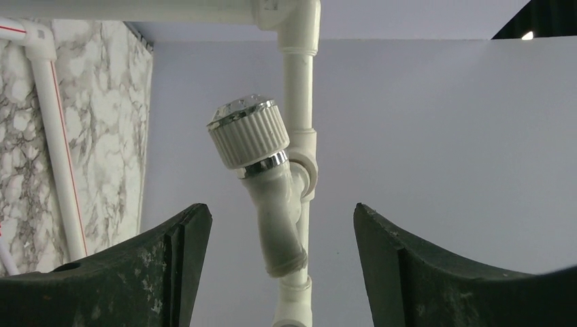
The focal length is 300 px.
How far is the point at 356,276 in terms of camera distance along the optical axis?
0.694 m

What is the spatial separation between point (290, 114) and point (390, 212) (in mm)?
557

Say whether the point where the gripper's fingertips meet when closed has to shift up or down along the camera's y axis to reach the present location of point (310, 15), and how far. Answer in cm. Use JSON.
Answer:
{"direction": "up", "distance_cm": 13.3}

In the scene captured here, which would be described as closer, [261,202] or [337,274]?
[261,202]

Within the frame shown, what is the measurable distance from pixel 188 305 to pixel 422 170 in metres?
0.720

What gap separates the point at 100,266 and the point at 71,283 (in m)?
0.012

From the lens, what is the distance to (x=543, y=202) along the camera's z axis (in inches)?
28.03

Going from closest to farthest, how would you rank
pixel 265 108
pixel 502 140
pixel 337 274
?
pixel 265 108
pixel 337 274
pixel 502 140

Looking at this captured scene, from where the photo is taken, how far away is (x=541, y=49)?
0.787 meters

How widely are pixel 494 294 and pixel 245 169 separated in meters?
0.111

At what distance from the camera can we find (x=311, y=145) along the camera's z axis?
0.249 m

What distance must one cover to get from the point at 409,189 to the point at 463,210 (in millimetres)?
138

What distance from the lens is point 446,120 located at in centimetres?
75.7

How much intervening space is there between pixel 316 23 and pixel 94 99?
0.507 metres

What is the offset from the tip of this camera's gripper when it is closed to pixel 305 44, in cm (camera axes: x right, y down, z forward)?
(1.7, -11.2, 7.9)

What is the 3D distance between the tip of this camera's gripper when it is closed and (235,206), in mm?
606

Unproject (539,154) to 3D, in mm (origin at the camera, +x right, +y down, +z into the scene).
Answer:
(626, -27, 734)

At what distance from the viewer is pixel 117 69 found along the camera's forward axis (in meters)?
0.623

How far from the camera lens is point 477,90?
2.527 feet

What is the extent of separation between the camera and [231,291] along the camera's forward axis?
2.291ft

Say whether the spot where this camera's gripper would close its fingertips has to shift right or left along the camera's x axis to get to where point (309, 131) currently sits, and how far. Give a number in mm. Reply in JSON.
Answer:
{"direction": "right", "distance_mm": 22}

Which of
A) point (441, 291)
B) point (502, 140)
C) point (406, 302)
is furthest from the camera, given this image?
point (502, 140)

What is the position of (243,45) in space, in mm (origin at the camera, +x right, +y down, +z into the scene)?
(-130, -331, 815)

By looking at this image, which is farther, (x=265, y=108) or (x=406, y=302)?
(x=265, y=108)

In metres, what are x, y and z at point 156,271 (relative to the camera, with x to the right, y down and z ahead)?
(-0.042, 0.033, 0.091)

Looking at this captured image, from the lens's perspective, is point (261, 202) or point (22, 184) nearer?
point (261, 202)

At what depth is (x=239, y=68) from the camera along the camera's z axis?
802 millimetres
